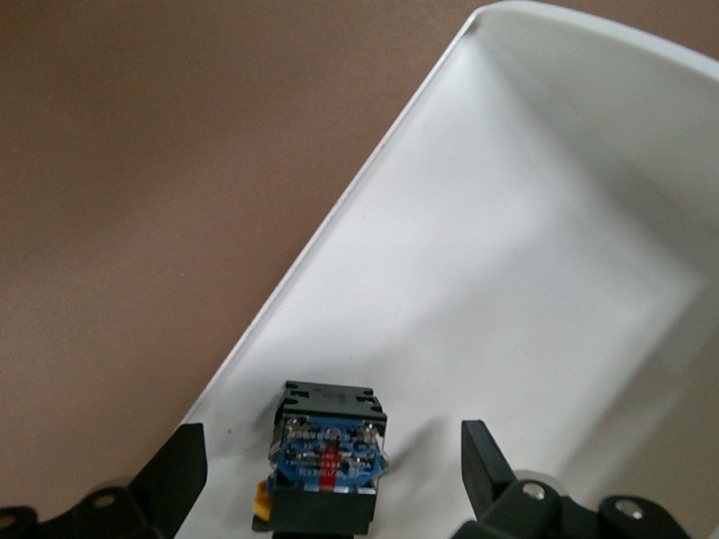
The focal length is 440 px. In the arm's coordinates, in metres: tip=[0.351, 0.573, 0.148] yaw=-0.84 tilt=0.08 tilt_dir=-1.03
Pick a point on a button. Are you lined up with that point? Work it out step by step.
Button: at (325, 459)
Where the gripper would land: (333, 429)
Offset right in the picture ≈ -0.003 m
Offset up in the picture ≈ 0.007 m, after correcting for the viewing angle (in raw pixels, the point is below the landing spot)
Picture right, in the arm's axes = (cos(yaw), sin(yaw)) = (cos(-0.84), sin(-0.84)) = (0.667, -0.745)
Picture up, in the arm's axes = (-sin(yaw), cos(yaw)) = (0.745, 0.667)
Move = offset right × picture right + offset up × picture up = -0.003 × (0.667, -0.745) + 0.007 × (0.745, 0.667) = (0.003, 0.007) m
Target = tip + move = (0.351, 0.573) + (0.003, 0.007) = (0.354, 0.580) m
Distance to move = √(0.003² + 0.007²) = 0.008 m
Lined up (within 0.02 m)? 0.008 < 0.02, so yes
